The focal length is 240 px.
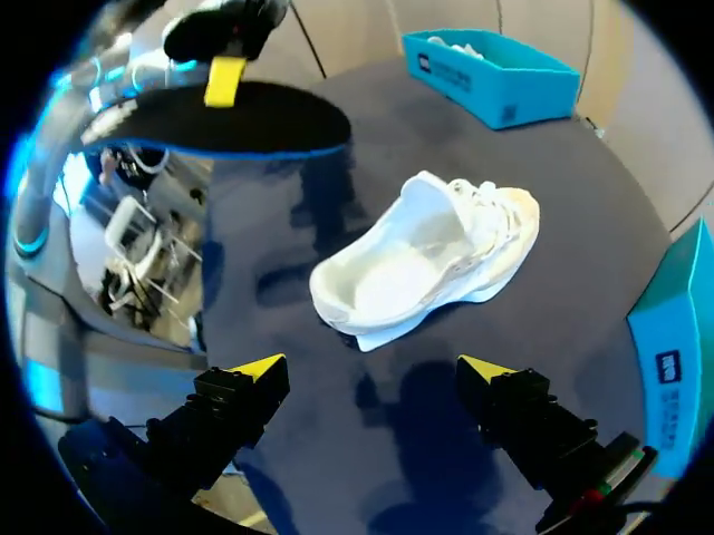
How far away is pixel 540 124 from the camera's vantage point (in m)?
0.339

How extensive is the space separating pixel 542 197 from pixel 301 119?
0.352 meters

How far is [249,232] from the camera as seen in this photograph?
0.383 m

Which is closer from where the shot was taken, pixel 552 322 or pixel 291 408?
pixel 552 322

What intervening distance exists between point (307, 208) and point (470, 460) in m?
0.435

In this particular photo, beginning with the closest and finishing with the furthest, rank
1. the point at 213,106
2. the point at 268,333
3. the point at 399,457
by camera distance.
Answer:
the point at 213,106 < the point at 399,457 < the point at 268,333

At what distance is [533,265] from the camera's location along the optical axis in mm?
258

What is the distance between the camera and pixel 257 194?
0.419 metres

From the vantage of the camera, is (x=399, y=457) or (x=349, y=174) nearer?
(x=399, y=457)

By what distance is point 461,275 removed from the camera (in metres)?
0.182

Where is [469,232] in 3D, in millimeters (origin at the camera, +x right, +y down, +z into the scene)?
(62, -27, 141)

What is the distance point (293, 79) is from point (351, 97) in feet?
3.603

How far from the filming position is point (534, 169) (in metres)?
0.305

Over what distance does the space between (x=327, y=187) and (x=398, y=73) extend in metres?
0.504

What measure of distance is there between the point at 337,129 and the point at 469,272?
160 millimetres

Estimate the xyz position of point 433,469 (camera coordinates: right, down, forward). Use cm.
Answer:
(7.2, 23.3, 20.0)

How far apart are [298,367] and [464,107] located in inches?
22.72

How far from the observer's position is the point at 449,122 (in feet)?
1.252

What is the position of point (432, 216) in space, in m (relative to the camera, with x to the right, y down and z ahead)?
(0.059, -0.057, 0.222)

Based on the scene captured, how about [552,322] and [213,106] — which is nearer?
[213,106]

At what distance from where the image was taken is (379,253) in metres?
0.241

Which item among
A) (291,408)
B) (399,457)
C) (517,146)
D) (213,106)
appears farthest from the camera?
(517,146)

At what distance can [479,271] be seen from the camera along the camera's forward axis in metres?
0.215
